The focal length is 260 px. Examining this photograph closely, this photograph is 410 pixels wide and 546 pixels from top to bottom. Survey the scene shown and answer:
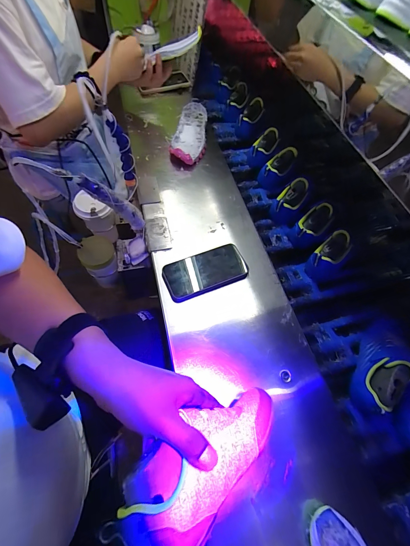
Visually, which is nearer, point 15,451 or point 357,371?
point 15,451

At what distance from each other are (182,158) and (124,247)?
0.276 m

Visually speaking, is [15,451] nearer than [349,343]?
Yes

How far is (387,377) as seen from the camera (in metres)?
0.419

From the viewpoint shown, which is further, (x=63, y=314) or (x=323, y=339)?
(x=323, y=339)

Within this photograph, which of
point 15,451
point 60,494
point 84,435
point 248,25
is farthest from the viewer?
point 248,25

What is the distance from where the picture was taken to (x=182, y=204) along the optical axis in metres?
0.623

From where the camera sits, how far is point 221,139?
0.841 meters

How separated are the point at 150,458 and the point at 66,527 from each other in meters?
0.215

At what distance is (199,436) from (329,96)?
1.071 meters

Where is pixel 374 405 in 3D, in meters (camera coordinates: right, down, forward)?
(0.269, 0.211, 0.416)

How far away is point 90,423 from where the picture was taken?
448 millimetres

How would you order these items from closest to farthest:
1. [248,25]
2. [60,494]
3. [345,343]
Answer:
[60,494] → [345,343] → [248,25]

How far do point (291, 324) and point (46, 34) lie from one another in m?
0.761

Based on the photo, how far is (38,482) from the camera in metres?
0.281

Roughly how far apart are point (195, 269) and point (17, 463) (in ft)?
1.194

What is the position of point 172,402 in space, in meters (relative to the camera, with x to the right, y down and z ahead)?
(-0.031, 0.122, 0.244)

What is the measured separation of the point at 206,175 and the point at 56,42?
0.416 m

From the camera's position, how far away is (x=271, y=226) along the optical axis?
2.162 ft

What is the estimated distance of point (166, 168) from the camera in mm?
683

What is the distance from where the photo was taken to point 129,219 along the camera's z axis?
534mm

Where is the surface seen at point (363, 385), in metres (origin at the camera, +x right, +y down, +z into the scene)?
(0.266, 0.189, 0.438)

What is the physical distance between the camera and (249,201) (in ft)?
2.310
